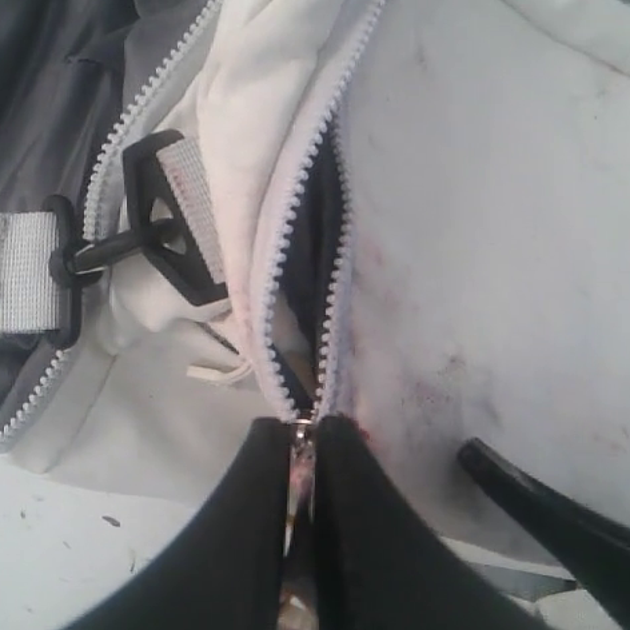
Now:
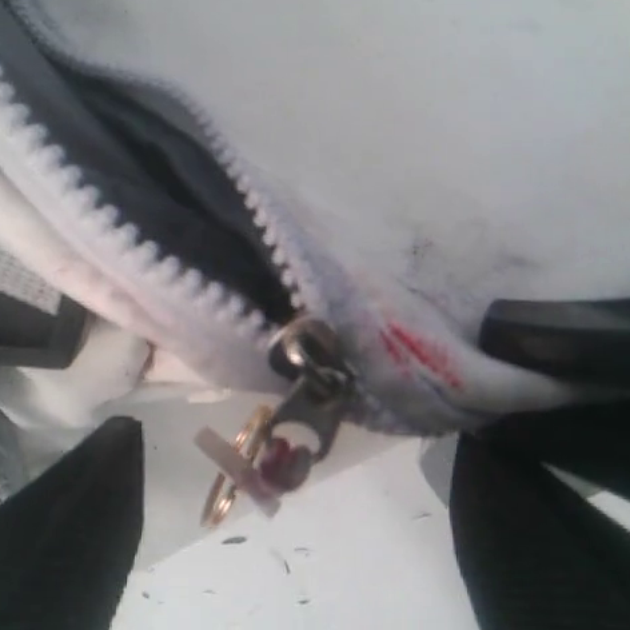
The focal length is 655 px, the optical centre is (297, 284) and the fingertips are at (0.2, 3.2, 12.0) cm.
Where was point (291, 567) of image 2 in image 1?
[134, 570]
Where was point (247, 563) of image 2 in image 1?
[101, 544]
